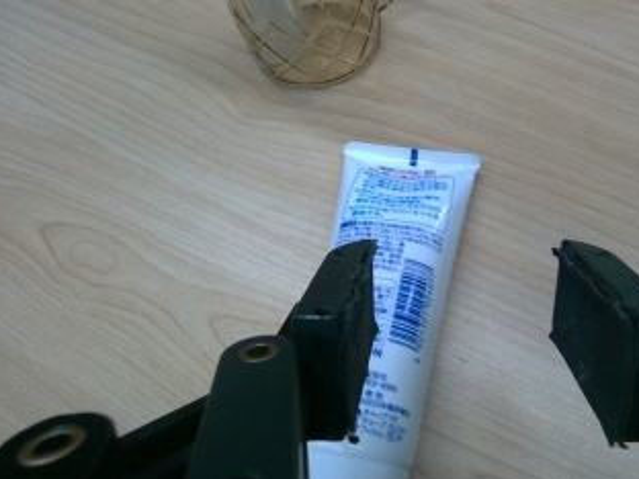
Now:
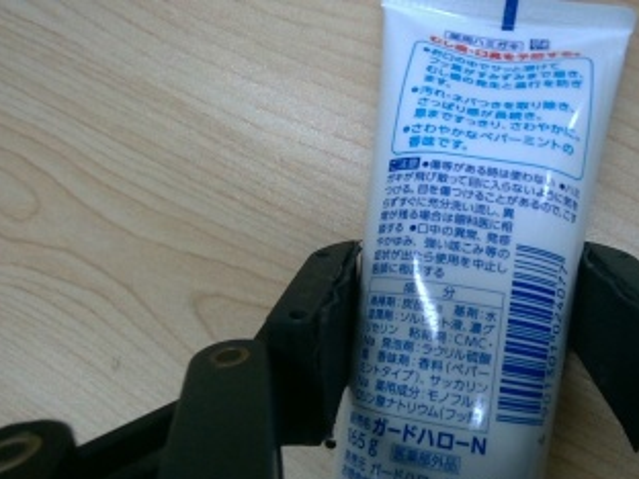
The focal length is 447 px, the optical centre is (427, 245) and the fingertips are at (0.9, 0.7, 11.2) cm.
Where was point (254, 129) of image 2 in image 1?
[263, 219]
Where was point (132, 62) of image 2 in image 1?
[192, 184]
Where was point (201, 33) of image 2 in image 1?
[237, 169]
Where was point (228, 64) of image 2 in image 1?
[251, 184]
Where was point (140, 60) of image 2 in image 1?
[197, 183]
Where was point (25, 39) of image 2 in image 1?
[128, 172]
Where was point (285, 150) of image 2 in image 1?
[281, 230]
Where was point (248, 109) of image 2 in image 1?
[261, 208]
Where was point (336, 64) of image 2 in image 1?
[315, 184]
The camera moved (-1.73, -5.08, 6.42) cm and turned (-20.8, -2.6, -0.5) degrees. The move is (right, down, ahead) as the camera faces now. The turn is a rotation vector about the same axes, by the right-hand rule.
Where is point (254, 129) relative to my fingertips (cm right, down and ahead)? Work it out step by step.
Match in image 1: (263, 219)
Lens distortion: small
Corrected for the turn = (263, 219) rotated by (20.8, 2.6, 0.5) degrees = (273, 45)
Shift in y = 45 − 129 = -84 px
Pixels from centre = 45 − 245 = -200 px
Depth = (focal length × move down − pixels from centre × move ahead) ÷ shift = (447 × (-5.08) − (-200) × 6.42) ÷ (-84) = (-2270.76 − (-1284)) ÷ (-84) = -986.76 ÷ (-84) = 11.7 cm
Right of the camera = (x − centre x) × depth ÷ focal length = (254 − 427) × 11.7 ÷ 447 = -4.5 cm
Down from the camera = (y − centre y) × depth ÷ focal length = (129 − 245) × 11.7 ÷ 447 = -3.0 cm
From the fingertips = (right, down, depth) − fingertips = (-4.5, -3.0, 11.7) − (0.9, 0.7, 11.2) = (-5.4, -3.7, 0.5) cm
If I closed now, would that point be between the fingertips? no
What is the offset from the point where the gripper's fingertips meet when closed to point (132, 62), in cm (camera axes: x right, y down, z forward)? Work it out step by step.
Match in image 1: (192, 184)
Lens distortion: small
Corrected for the turn = (192, 184) rotated by (20.8, 2.6, 0.5) degrees = (191, 3)
Shift in x = 191 − 132 = 59 px
Pixels from centre = 191 − 427 = -236 px
Depth = (focal length × move right − pixels from centre × move ahead) ÷ shift = (447 × (-1.73) − (-236) × 6.42) ÷ 59 = (-773.31 − (-1515.12)) ÷ 59 = 741.81 ÷ 59 = 12.6 cm
Right of the camera ≈ -8.4 cm
Down from the camera ≈ -5.3 cm
From the fingertips = (right, down, depth) − fingertips = (-8.4, -5.3, 12.6) − (0.9, 0.7, 11.2) = (-9.3, -6.0, 1.4) cm
If I closed now, would that point be between the fingertips? no
